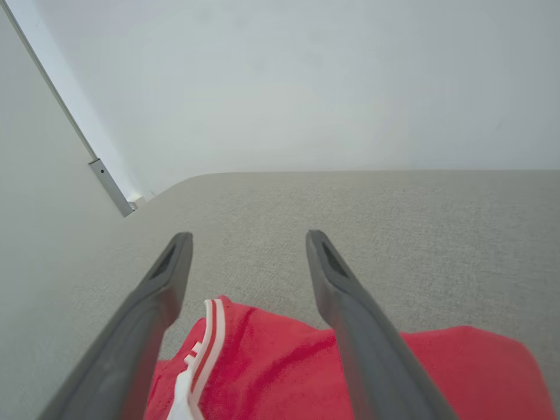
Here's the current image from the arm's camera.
how much farther is point x=382, y=31 compared to point x=187, y=388
Report lengths in cm. Just the number. 31.7
How far away from the viewer does point x=184, y=202 sit? Report lengths in cm. Just the number. 45.6
Point x=76, y=212 or point x=109, y=297, which one's closer? point x=109, y=297
